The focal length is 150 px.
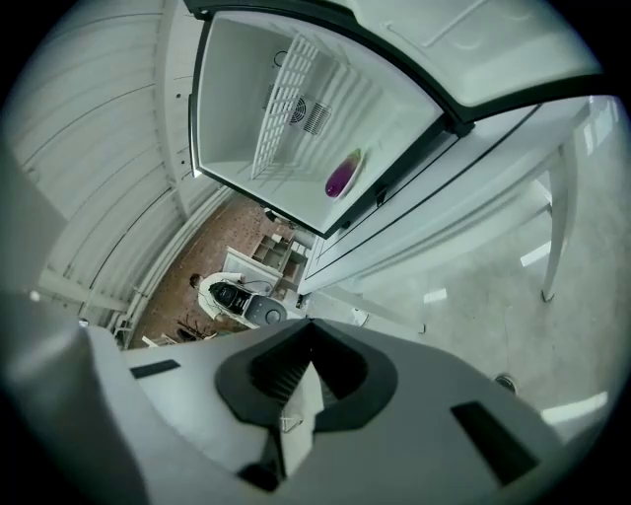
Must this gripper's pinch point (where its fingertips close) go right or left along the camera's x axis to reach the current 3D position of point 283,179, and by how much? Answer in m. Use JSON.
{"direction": "left", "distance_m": 0.096}

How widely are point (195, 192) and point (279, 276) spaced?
237.4cm

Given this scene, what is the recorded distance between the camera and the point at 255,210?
3314mm

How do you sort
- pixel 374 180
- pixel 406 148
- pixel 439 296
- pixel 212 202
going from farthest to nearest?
pixel 212 202, pixel 439 296, pixel 374 180, pixel 406 148

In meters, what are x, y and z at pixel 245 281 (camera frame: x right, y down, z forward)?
(-0.883, 0.401, 1.739)

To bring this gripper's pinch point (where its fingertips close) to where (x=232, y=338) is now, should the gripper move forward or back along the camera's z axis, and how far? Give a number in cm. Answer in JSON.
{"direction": "back", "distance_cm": 3.9}

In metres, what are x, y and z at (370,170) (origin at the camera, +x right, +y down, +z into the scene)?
(0.120, -0.175, 0.293)

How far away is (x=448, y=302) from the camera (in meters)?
0.657

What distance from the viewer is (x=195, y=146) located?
0.912 ft

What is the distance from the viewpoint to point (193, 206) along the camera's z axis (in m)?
2.375

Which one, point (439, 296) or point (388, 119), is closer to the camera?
point (388, 119)

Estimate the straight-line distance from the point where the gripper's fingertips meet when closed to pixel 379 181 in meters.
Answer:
0.282

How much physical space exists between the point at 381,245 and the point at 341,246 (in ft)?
0.516

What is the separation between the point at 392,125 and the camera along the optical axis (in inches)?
11.02

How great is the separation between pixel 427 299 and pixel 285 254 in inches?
99.31

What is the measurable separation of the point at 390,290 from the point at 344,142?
3.622 feet

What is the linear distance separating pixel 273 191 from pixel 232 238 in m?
2.898

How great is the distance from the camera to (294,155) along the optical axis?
465mm

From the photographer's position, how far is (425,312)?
2.489 ft

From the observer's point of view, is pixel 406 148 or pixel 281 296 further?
pixel 281 296

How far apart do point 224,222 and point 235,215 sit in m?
0.293

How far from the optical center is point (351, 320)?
4.413 ft

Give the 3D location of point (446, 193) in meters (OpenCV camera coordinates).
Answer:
(0.185, -0.079, 0.163)

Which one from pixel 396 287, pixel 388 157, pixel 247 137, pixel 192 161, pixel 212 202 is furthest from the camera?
pixel 212 202

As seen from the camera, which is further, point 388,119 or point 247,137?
point 247,137

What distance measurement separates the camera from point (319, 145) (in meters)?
0.421

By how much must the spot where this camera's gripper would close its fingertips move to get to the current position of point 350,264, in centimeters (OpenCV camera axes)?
(8.6, -1.9, 22.4)
